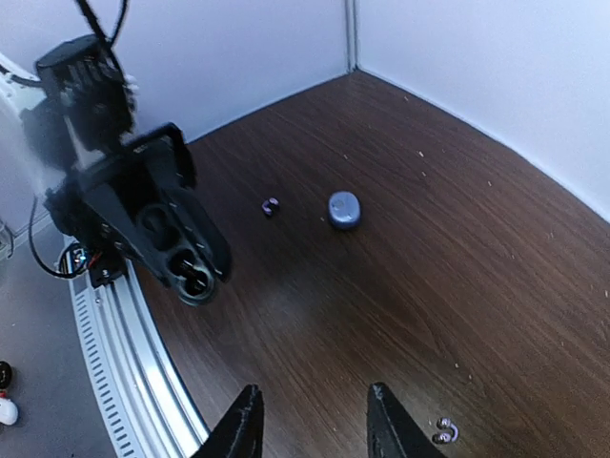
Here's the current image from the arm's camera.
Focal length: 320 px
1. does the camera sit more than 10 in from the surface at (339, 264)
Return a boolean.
true
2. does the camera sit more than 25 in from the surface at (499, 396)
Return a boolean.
false
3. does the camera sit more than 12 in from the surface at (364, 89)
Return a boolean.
true
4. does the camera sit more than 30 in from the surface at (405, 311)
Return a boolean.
false
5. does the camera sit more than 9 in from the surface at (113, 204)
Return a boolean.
false
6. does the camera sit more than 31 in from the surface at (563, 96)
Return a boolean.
false
